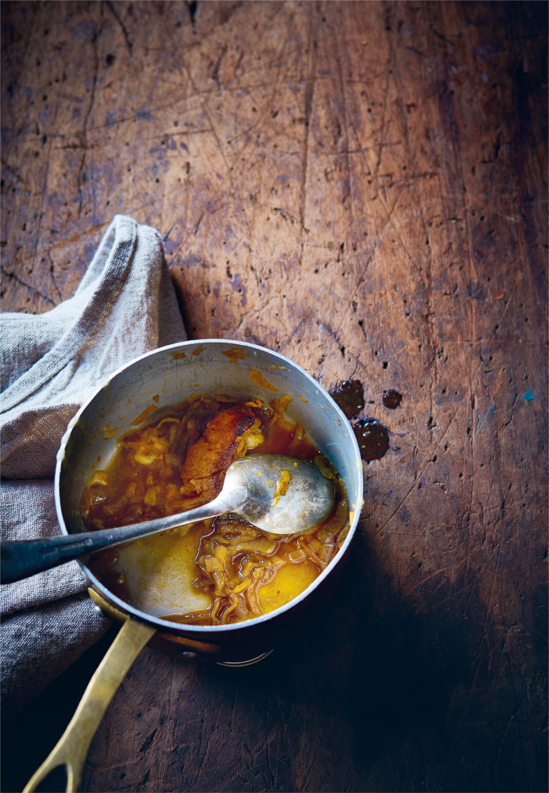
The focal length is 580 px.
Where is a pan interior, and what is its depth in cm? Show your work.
Position in the image: (166, 388)
Endpoints: (85, 569), (289, 362)
Size in pixels = sqrt((289 - 85)**2 + (569 - 362)**2) = 291 px
Actual size ~ 15.2 cm
Distance = focal length * actual size / size in pixels = 580 * 15.2 / 291 = 30.3 cm
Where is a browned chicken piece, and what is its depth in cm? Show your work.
Position in the image: (219, 450)
Endpoints: (185, 495), (251, 407)
Size in pixels = sqrt((251 - 185)**2 + (495 - 407)**2) = 110 px
Actual size ~ 6.1 cm
Distance = focal length * actual size / size in pixels = 580 * 6.1 / 110 = 32.2 cm
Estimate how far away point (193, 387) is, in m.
0.33
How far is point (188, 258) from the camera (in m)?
0.39
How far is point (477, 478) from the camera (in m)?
0.36
